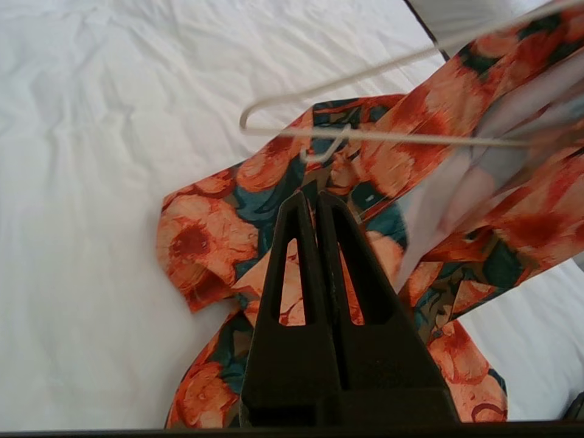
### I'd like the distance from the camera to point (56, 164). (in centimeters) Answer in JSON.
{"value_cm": 35.9}

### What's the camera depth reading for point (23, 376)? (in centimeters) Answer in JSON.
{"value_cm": 27.6}

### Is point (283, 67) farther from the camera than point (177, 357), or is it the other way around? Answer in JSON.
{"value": "point (283, 67)"}

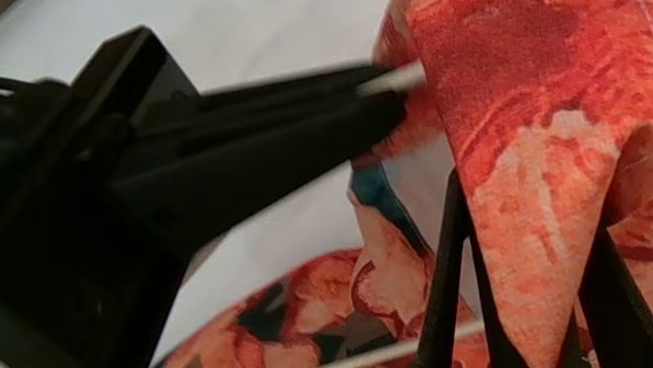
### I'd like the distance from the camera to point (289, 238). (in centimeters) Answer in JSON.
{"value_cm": 53.0}

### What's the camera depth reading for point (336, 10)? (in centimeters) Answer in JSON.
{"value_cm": 56.9}

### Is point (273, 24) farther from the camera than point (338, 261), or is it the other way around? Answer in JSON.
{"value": "point (273, 24)"}

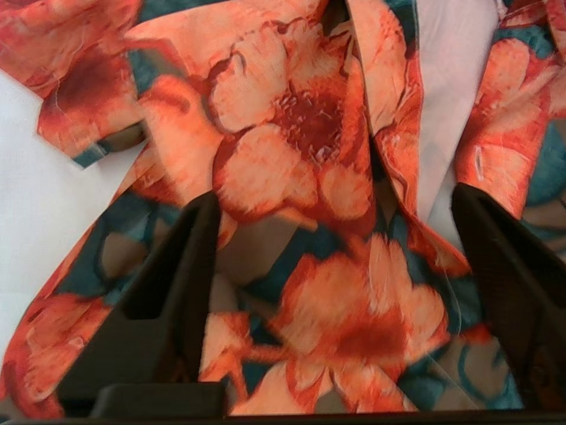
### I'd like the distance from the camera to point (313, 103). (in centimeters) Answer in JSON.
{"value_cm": 17.3}

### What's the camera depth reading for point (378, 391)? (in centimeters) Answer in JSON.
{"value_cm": 19.6}

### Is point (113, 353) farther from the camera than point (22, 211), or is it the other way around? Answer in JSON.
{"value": "point (22, 211)"}

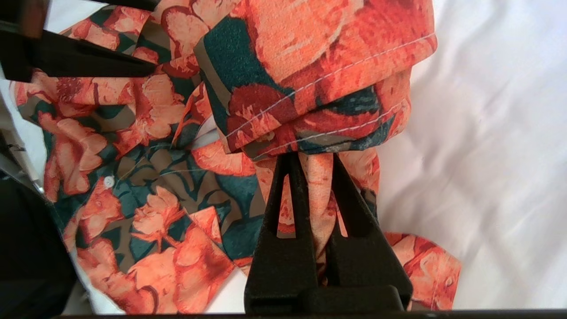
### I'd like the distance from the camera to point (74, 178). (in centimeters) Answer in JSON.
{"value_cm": 32.4}

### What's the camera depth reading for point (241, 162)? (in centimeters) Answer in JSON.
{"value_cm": 27.5}

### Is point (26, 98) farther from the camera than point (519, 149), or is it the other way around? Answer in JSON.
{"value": "point (26, 98)"}

